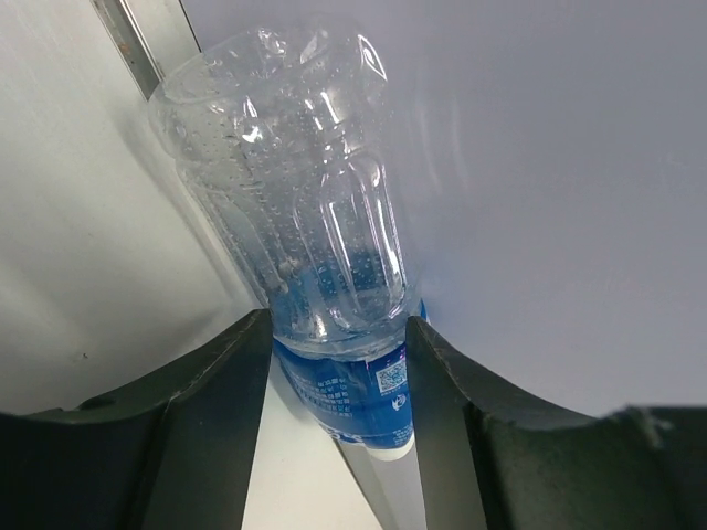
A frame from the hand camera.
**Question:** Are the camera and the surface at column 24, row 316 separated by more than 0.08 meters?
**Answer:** yep

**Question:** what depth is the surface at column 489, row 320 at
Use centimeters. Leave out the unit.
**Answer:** 18.2

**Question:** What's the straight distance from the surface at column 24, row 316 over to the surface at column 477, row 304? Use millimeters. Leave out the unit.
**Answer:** 150

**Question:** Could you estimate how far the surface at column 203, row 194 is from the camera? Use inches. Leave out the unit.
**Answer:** 5.1

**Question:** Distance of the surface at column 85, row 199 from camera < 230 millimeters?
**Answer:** yep

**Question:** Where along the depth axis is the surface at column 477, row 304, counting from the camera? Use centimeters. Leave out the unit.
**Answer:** 17.9

